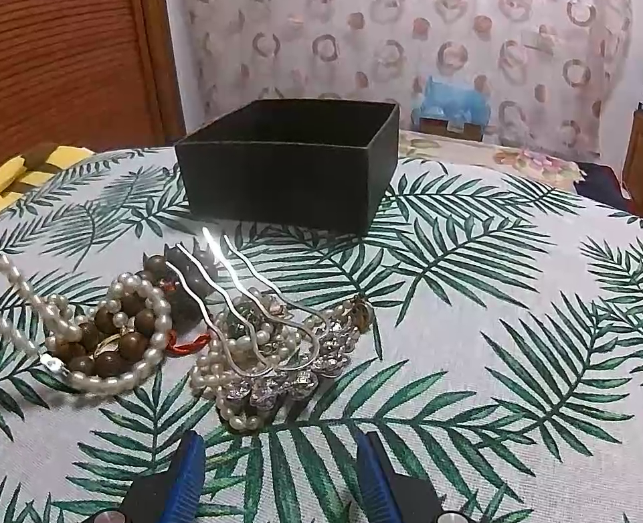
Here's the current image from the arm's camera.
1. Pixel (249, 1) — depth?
Its depth is about 187.5 cm.
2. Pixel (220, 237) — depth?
Its depth is about 25.9 cm.
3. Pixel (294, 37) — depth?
Its depth is about 195.1 cm.
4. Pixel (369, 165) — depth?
Its depth is about 22.8 cm.
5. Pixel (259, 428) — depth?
Its depth is about 14.2 cm.
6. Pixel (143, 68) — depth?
Its depth is about 121.8 cm.
